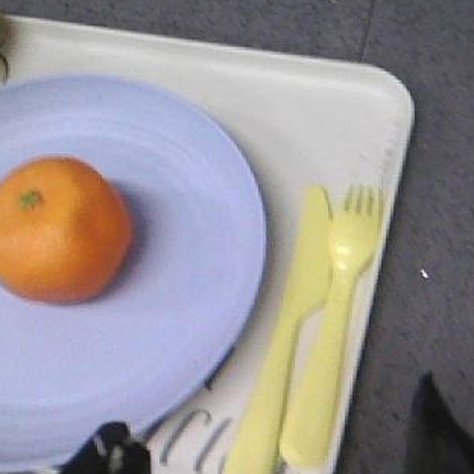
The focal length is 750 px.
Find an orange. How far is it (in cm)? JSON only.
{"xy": [52, 227], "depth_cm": 33.2}
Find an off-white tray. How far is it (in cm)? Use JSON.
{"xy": [312, 120], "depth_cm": 42.2}
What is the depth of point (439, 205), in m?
0.396
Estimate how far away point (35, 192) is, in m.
0.340
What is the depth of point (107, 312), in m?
0.381
